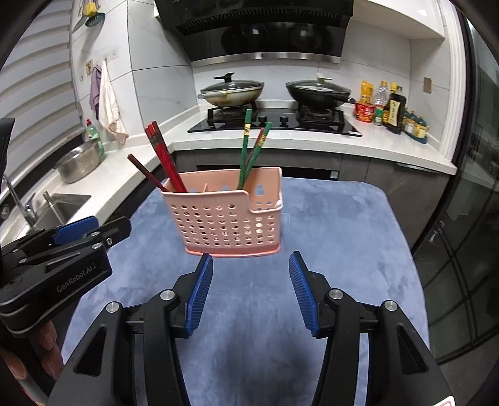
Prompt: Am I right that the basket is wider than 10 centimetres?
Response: yes

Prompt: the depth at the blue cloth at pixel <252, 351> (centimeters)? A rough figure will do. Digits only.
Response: 22

